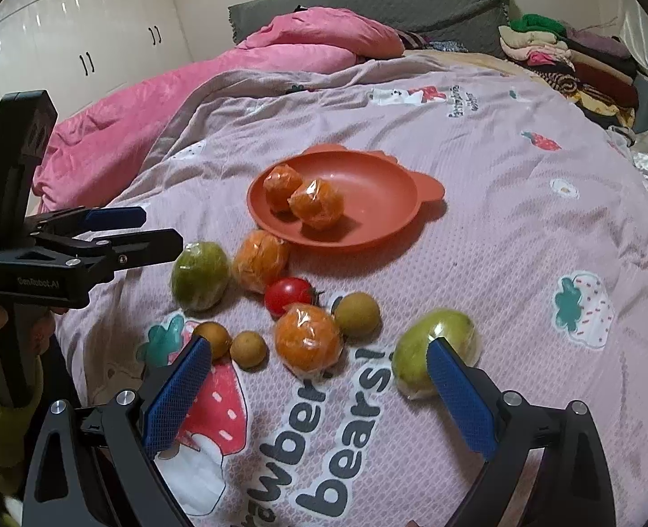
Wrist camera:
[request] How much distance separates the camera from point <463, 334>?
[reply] 11.6 centimetres.
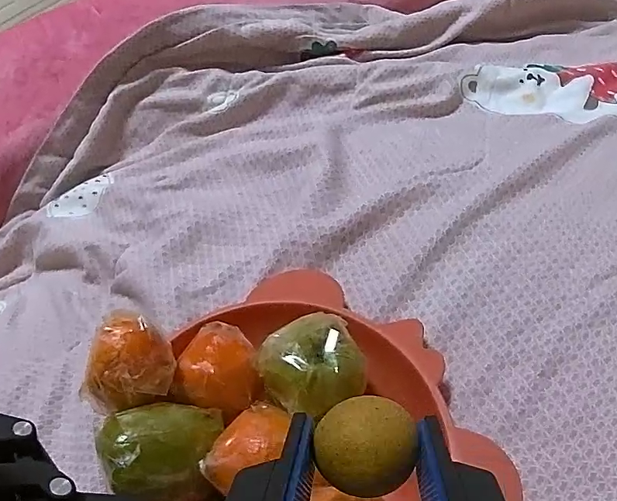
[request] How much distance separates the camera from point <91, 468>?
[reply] 18.5 centimetres.
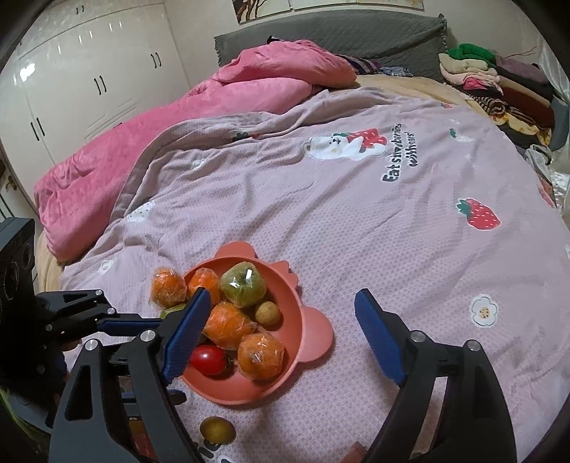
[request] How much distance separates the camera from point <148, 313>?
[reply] 20.7 centimetres.
